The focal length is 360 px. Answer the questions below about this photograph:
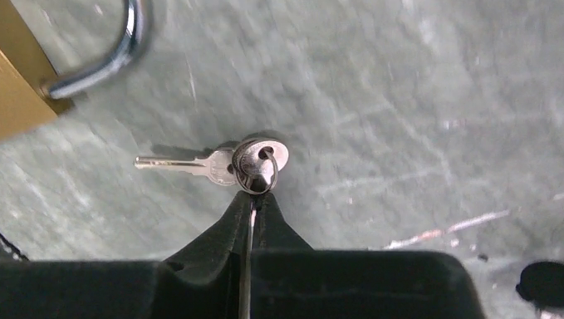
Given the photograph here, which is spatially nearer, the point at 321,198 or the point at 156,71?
the point at 156,71

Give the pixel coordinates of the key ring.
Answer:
[257, 161]

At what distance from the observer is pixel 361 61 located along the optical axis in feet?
0.40

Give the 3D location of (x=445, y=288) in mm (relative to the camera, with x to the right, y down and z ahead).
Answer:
(14, 11, 32)

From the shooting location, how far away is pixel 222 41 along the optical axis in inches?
4.73

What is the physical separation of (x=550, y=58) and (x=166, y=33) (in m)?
0.13

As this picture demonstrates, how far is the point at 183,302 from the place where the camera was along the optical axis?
0.143ft

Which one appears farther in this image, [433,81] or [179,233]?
[179,233]

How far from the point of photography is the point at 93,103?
13.4 cm

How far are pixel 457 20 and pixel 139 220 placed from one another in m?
0.15

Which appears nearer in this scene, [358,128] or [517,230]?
[358,128]

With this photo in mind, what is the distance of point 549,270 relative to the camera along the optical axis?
0.501 feet

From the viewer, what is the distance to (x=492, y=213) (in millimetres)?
152

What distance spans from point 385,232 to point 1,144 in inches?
6.59

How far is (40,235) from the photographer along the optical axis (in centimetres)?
17.1

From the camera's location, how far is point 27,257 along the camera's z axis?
179 millimetres

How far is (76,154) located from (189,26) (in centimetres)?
7.5

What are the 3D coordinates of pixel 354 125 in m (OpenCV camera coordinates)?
(0.027, -0.012, 0.134)
